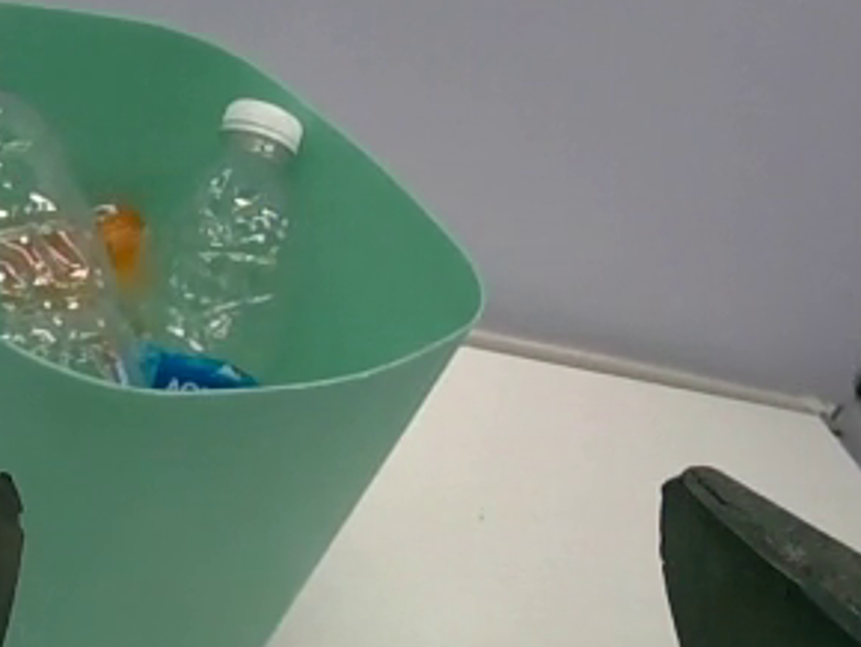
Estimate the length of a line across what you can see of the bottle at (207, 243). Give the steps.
Real span ≈ 5.0 cm
Endpoints: (160, 238), (284, 253)
Span in the image = sqrt((284 - 160)^2 + (253 - 238)^2) = 125 px
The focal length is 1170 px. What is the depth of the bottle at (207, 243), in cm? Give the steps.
Depth = focal length * real span / span in the image = 1170 * 5.0 / 125 = 46.8 cm
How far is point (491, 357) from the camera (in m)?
0.916
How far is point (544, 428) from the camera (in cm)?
86.5
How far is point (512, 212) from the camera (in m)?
0.879
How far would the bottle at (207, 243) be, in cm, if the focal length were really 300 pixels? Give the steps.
Depth = focal length * real span / span in the image = 300 * 5.0 / 125 = 12.0 cm
